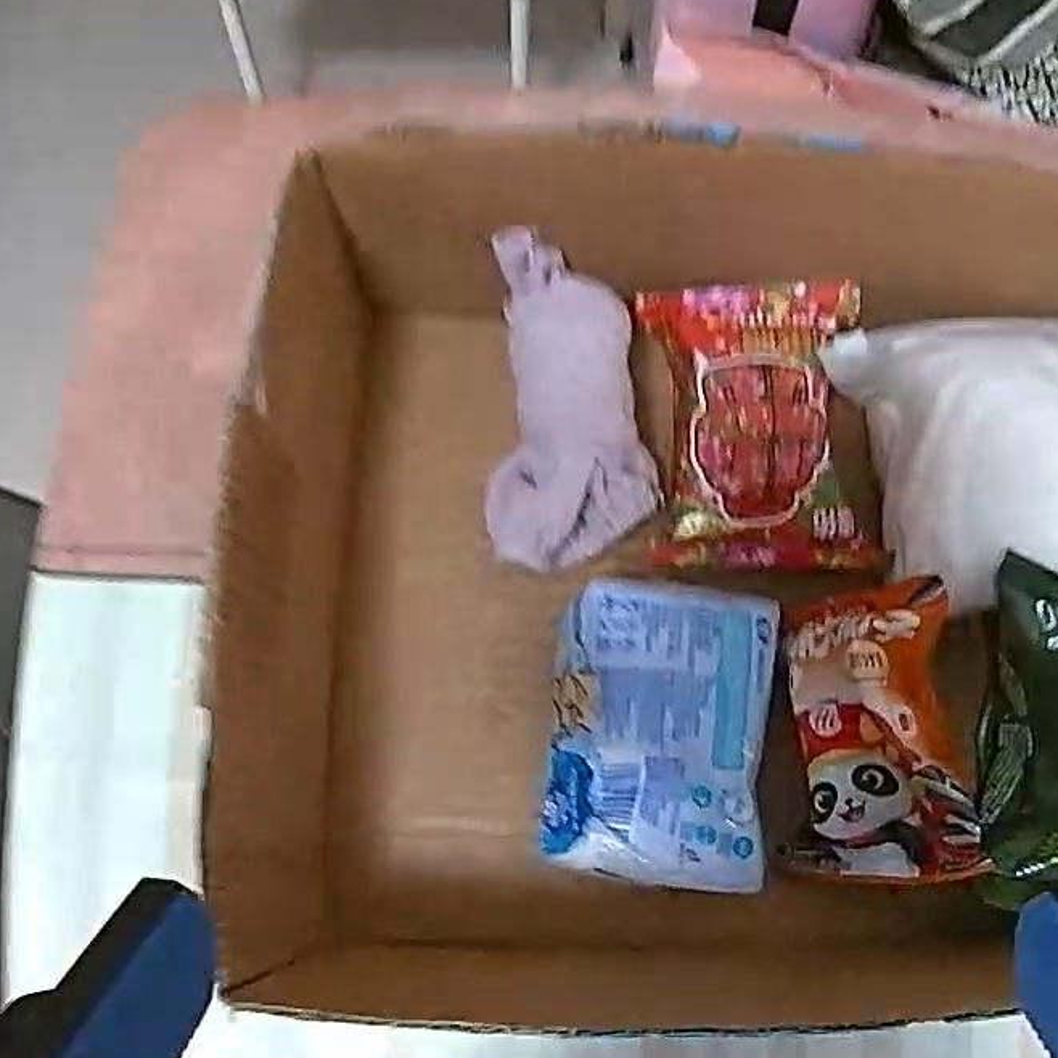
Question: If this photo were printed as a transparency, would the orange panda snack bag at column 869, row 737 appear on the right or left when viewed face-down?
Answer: left

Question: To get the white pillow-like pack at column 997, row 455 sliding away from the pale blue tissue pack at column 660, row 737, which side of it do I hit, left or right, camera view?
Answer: left

